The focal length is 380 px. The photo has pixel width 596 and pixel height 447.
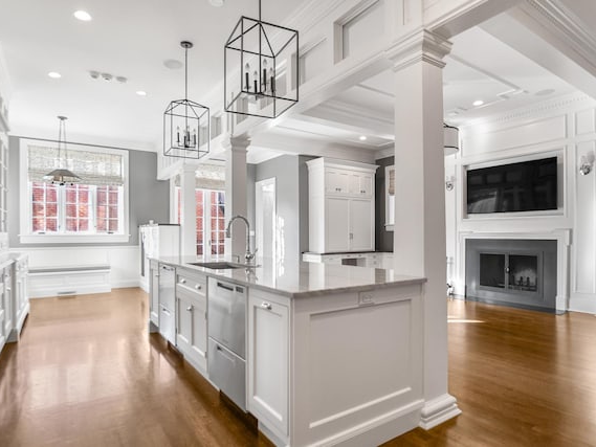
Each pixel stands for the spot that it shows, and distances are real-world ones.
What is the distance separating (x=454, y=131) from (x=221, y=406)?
3397 mm

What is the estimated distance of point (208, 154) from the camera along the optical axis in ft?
17.6

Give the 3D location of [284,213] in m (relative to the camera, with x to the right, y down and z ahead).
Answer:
(-0.28, -0.22, 7.81)

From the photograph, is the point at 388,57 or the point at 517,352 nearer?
the point at 388,57

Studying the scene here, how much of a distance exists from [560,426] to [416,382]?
88cm

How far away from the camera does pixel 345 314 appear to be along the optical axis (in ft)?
6.41

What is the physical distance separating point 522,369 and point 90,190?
7.94 meters

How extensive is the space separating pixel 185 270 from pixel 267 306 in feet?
4.74

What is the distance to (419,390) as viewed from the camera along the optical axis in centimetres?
223

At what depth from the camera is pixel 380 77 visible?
4.32m

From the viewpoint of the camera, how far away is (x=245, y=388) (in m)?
2.20

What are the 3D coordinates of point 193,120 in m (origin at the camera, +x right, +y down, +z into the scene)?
(-1.65, -1.62, 5.95)

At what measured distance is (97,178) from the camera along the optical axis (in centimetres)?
774

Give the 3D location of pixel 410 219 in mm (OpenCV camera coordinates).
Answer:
(674, -25, 2280)

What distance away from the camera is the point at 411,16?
87.6 inches

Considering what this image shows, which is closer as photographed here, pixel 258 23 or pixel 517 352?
pixel 258 23

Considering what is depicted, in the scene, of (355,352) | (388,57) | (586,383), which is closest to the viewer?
(355,352)

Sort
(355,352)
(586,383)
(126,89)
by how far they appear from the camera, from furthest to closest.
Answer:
1. (126,89)
2. (586,383)
3. (355,352)

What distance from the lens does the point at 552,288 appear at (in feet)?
17.7

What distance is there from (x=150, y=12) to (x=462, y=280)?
5.86 meters

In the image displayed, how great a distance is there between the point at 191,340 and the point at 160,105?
4046mm

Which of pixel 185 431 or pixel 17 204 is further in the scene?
pixel 17 204

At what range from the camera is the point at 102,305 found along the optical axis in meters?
5.99
